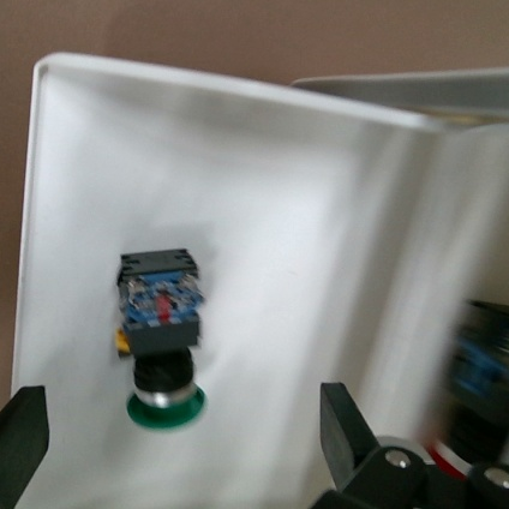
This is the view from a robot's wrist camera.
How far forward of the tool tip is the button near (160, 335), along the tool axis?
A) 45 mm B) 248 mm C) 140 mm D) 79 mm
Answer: D
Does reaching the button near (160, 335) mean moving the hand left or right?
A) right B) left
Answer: B
